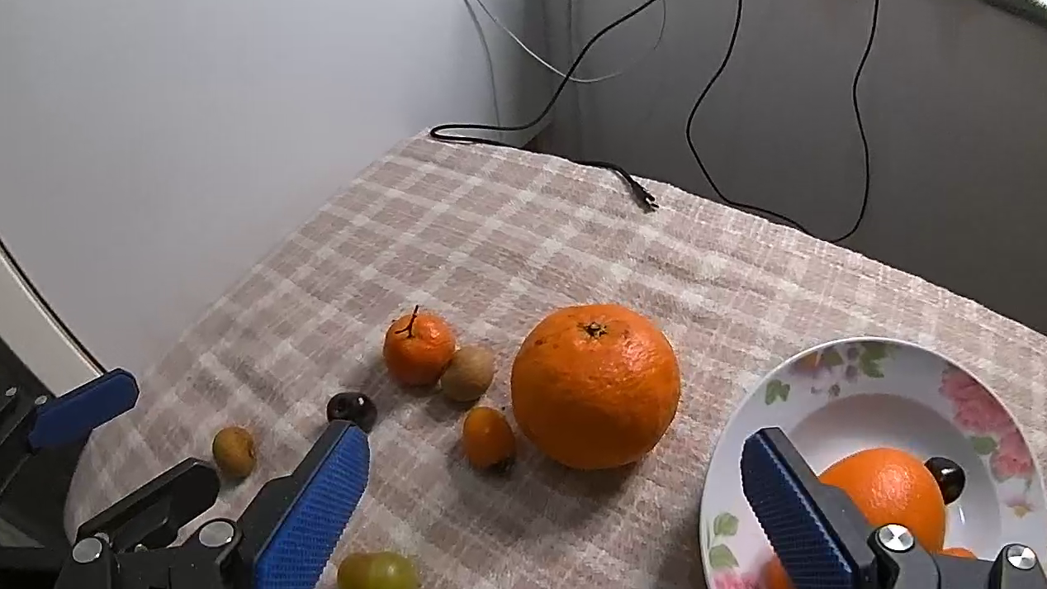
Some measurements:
From where the picture was taken, the large orange at pixel column 596, row 379 is about 194 mm away.
The distance from the camera to the small tan fruit at pixel column 467, row 375 comes out to 247 mm.
The estimated depth of the floral plate from the camera is 211 mm.
The span of the large orange at pixel column 596, row 379 from edge to edge is 70 mm.
Between the small tan fruit at pixel column 467, row 375 and the large orange at pixel column 596, row 379, the distance is 79 mm.
